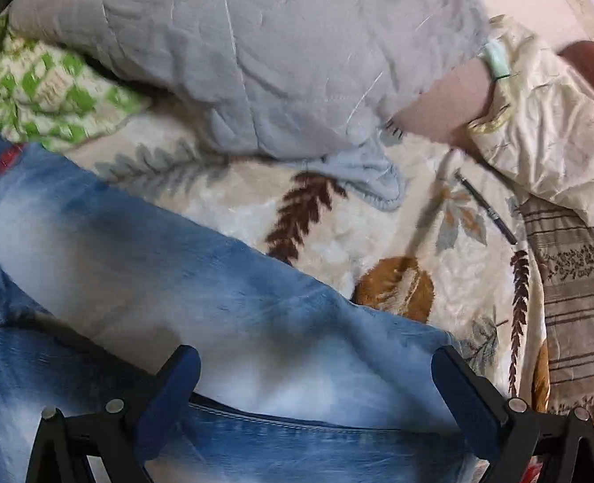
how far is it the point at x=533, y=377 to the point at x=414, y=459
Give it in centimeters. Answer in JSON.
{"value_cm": 25.6}
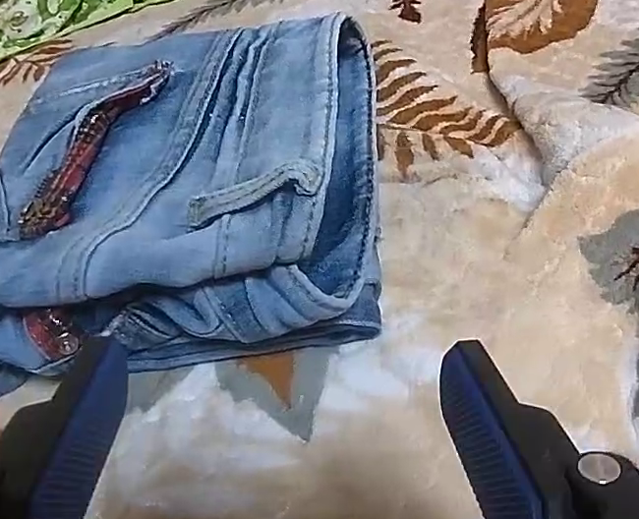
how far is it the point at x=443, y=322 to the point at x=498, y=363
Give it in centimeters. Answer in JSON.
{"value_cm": 3.0}
